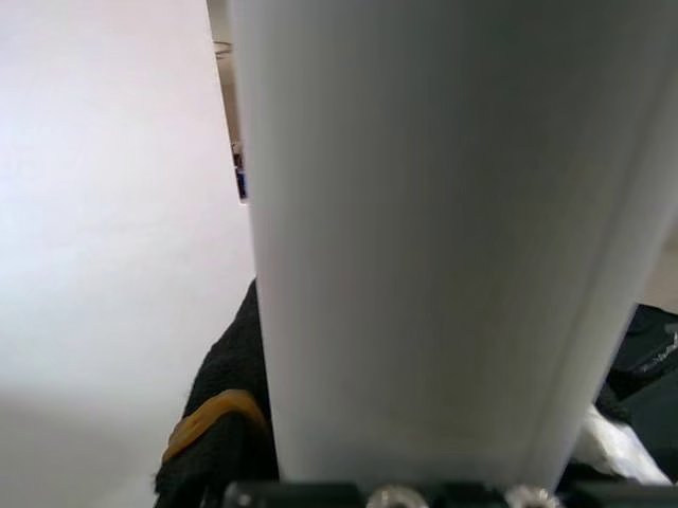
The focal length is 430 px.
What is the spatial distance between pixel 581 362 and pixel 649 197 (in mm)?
25

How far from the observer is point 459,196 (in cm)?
4.8

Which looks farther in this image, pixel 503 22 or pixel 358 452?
pixel 358 452

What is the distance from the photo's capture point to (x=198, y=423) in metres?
0.069

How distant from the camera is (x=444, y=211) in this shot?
0.160 feet

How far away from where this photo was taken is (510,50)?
42mm

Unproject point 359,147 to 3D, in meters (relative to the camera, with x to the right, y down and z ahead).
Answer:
(0.002, -0.012, 0.049)

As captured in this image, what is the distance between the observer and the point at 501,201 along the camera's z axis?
0.156 ft

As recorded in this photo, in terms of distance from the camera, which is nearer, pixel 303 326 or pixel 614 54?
pixel 614 54

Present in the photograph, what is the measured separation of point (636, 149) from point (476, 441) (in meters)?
0.046

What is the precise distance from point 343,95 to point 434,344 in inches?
1.32

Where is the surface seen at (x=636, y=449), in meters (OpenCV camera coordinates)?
(0.049, 0.033, 0.070)

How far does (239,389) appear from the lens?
7.5cm

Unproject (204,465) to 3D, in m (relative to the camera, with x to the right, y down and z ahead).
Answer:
(-0.021, 0.033, 0.065)

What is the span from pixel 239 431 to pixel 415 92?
2.31 inches

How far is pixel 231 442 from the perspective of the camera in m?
0.069

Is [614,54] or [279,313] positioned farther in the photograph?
[279,313]

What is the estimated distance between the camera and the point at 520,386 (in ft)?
0.197

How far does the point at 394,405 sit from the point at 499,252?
0.092 feet

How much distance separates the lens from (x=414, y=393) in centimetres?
6.1
